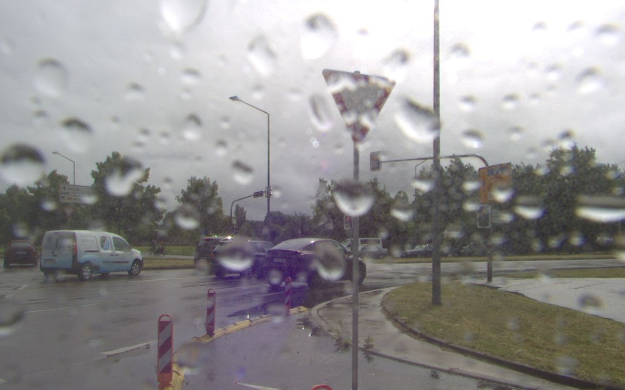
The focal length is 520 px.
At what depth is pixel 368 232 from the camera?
63960 mm

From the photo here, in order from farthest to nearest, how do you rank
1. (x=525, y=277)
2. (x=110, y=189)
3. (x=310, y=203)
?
(x=310, y=203), (x=110, y=189), (x=525, y=277)

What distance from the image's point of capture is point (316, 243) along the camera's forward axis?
57477 mm

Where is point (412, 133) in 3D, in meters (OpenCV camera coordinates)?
(1.02, -0.60, 5.44)

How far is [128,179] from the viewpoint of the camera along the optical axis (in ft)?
161

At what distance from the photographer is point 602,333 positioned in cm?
895

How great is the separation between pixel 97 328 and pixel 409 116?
21.0ft

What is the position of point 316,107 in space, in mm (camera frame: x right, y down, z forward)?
(30, -860, 5397)

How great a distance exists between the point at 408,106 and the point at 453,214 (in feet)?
178

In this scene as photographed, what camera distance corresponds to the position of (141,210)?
53724 millimetres

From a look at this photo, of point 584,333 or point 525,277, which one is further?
point 525,277

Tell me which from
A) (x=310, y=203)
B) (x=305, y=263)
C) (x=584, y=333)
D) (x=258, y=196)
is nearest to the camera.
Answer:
(x=584, y=333)

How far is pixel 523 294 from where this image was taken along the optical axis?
1720cm

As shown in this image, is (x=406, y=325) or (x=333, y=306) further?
(x=333, y=306)

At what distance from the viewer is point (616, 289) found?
17.4 metres

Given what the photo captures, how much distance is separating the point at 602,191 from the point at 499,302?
58.8 m

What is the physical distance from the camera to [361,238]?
195 feet

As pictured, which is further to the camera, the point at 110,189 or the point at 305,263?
the point at 110,189

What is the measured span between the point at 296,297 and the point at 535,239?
71513 mm

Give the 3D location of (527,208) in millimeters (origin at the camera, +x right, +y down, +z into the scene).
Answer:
(25380, 1612, 62978)

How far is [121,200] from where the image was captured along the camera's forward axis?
49483 mm

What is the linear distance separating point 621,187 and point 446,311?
72071mm

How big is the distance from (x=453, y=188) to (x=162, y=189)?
32.2 m
